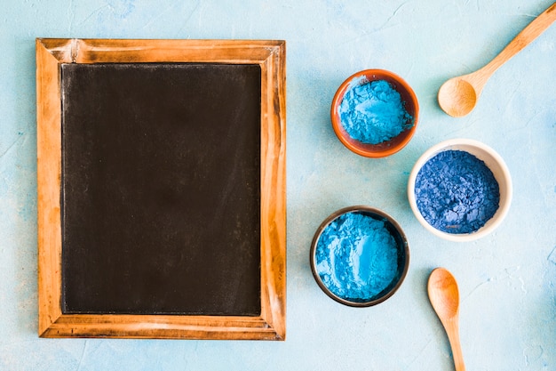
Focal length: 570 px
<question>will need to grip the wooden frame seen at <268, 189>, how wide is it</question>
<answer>About 8.3 inches</answer>
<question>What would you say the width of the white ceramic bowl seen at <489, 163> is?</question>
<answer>About 3.3 inches</answer>
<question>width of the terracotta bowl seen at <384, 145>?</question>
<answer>About 2.9 inches</answer>
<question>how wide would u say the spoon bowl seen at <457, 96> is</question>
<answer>About 1.4 inches</answer>
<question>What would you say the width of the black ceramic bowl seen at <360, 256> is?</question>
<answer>About 3.3 inches</answer>
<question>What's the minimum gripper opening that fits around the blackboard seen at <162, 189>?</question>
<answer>About 8.3 inches</answer>
